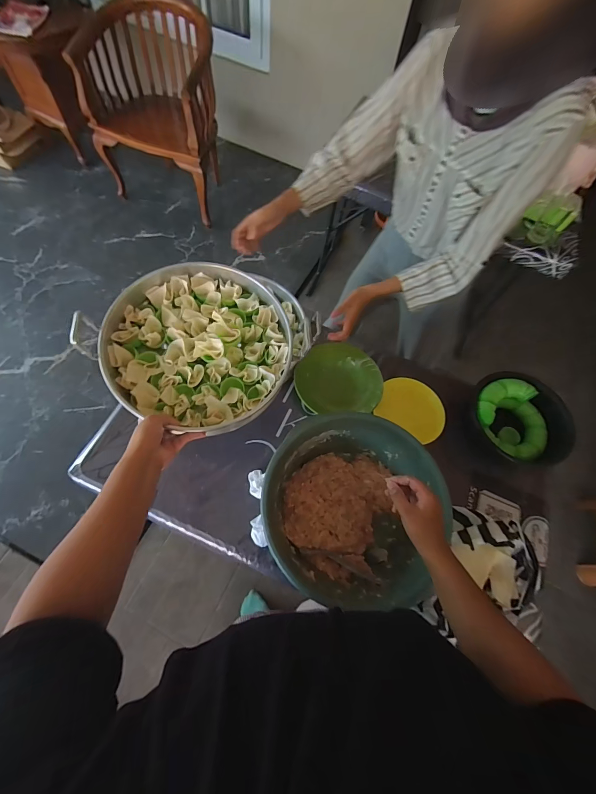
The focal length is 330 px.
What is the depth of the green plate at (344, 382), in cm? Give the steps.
Edge pixels: (293, 379), (383, 379)
Actual span ≈ 22.9 cm
Apparent span = 383 - 293 = 90 px
Distance from the camera = focal length · actual span / apparent span = 330 · 22.9 / 90 = 84.0 cm
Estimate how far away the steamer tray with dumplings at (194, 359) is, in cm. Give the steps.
Edge pixels: (96, 348), (292, 348)
Actual span ≈ 37.9 cm
Apparent span = 292 - 96 = 196 px
Distance from the camera = focal length · actual span / apparent span = 330 · 37.9 / 196 = 63.8 cm
